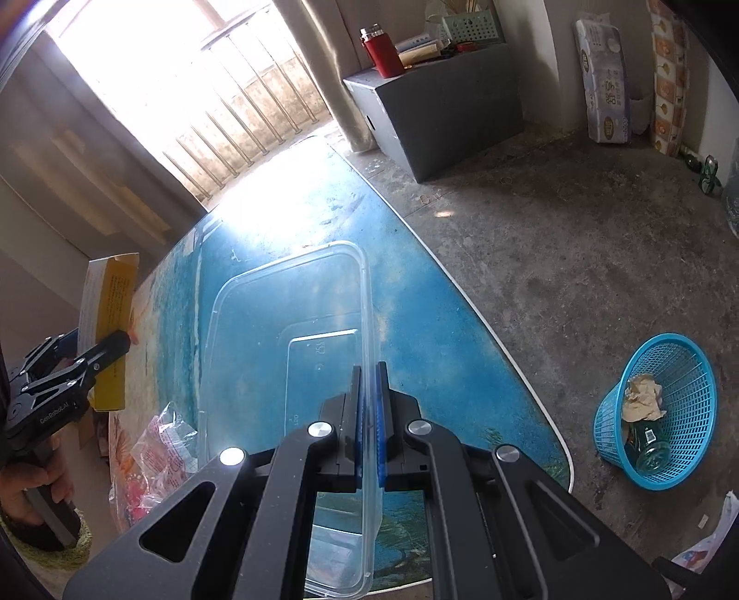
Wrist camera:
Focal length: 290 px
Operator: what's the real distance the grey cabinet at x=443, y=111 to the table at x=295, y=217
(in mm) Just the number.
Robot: 782
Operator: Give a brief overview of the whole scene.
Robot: A gripper is held over a table in a room with a bare floor and a bright, railed opening flanked by curtains. A clear plastic piece lies at the gripper's jaws, while a second gripper at the left holds a yellow and white box. Various household items sit around the edges of the room.
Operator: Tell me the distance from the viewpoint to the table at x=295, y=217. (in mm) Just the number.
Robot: 316
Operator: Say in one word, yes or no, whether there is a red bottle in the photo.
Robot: Yes
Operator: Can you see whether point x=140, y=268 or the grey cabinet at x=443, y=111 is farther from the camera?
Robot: point x=140, y=268
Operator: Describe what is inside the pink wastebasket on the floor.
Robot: The wastebasket is actually blue, and it holds some crumpled brown paper and a clear greenish container.
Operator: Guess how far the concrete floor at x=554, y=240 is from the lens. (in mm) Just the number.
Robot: 657
